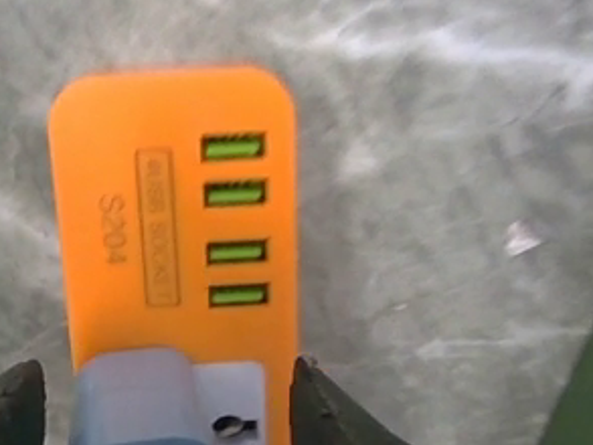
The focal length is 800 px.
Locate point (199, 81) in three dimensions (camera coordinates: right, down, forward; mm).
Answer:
(-19, -27, 155)

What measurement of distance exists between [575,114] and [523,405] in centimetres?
7.7

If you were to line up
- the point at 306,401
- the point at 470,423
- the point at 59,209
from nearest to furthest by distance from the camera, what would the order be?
the point at 306,401
the point at 59,209
the point at 470,423

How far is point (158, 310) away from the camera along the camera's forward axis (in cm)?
16.5

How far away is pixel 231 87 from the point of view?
0.156 m

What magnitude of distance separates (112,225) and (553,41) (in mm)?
111

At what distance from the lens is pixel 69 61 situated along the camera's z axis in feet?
0.587

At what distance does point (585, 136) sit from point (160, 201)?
106 mm

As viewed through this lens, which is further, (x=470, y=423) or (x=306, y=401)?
(x=470, y=423)

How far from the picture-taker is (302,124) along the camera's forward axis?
19.1 centimetres

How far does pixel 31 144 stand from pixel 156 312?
0.053m

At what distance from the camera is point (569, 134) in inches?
7.93

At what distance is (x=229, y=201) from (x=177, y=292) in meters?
0.022

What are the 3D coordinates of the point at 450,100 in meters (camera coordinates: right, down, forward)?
(0.035, -0.028, 0.195)

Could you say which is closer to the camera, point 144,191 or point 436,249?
point 144,191

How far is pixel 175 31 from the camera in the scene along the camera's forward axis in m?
0.181

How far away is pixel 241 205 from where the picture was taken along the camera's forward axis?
0.162 m

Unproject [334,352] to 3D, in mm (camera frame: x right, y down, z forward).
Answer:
(10, 34, 207)

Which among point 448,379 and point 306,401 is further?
point 448,379

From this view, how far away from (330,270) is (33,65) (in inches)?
3.39

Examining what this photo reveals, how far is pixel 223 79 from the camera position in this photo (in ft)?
0.510

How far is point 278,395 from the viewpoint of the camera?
0.174 meters

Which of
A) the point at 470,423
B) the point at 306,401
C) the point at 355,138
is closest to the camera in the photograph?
the point at 306,401
